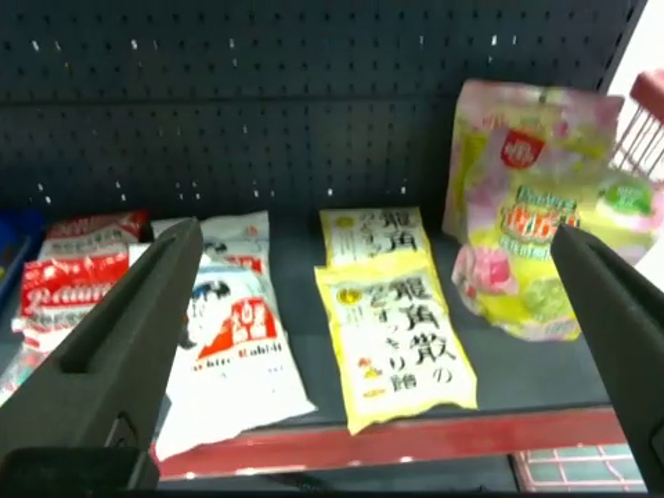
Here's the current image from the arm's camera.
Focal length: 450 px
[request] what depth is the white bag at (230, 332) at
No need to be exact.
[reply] I'd estimate 363 millimeters.
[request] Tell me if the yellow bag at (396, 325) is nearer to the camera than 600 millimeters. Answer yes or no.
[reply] Yes.
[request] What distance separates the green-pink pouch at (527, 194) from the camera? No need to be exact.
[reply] Depth: 351 millimeters.
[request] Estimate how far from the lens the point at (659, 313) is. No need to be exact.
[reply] 95 millimeters, roughly.
